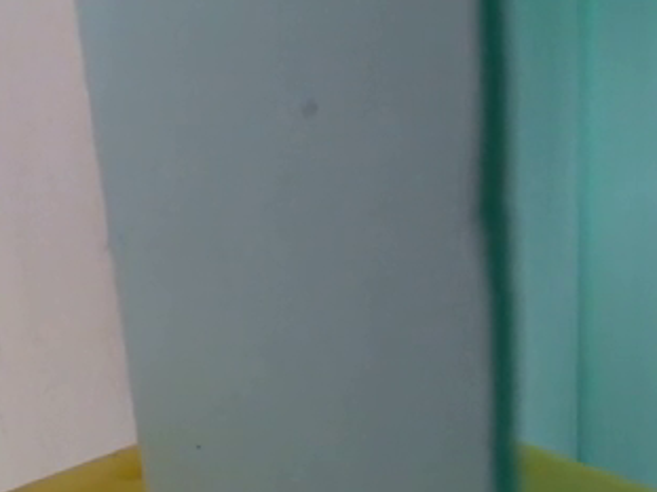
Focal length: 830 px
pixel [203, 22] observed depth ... 5.0 centimeters
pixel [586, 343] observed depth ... 14.9 centimeters
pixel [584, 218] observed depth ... 14.1 centimeters
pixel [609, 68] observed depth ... 13.1 centimeters
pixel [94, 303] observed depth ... 26.3 centimeters
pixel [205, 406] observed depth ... 5.7 centimeters
